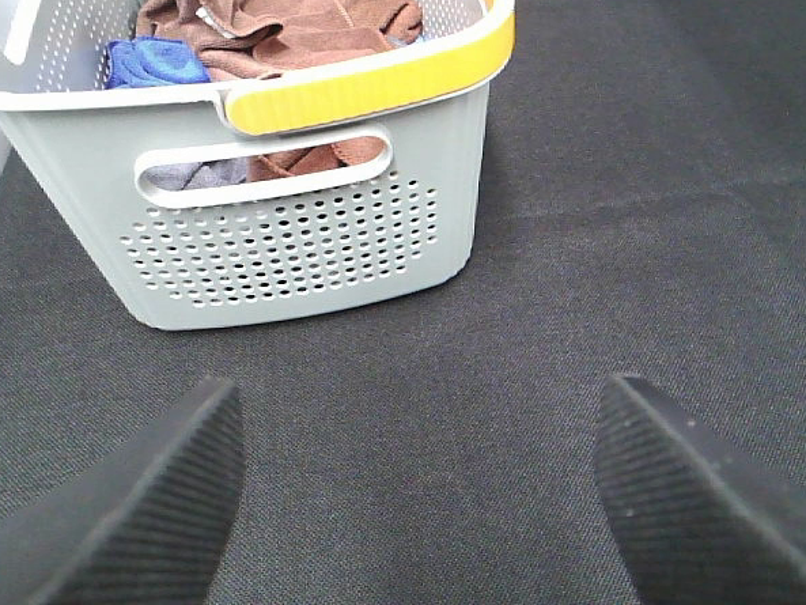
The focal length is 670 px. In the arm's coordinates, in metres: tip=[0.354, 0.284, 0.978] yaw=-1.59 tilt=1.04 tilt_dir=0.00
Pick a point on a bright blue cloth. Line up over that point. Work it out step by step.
Bright blue cloth: at (147, 61)
Spot straight below the gripper: below the image
Error right in the image ~ -0.195 m
Error up in the image ~ 0.355 m
Image right, in the arm's axes = (cos(yaw), sin(yaw)) = (cos(-1.59), sin(-1.59)) = (-0.019, -1.000)
Image up, in the arm's axes = (-sin(yaw), cos(yaw)) = (1.000, -0.019)
Move = error right * image right + error up * image up = -0.195 * (-0.019, -1.000) + 0.355 * (1.000, -0.019) = (0.359, 0.188) m
Target = tip + move = (0.354, 0.284) + (0.359, 0.188) = (0.713, 0.472) m
Length of the move = sqrt(0.359**2 + 0.188**2) = 0.405 m
Already lined up (within 0.02 m)? 0.405 >= 0.02, so no
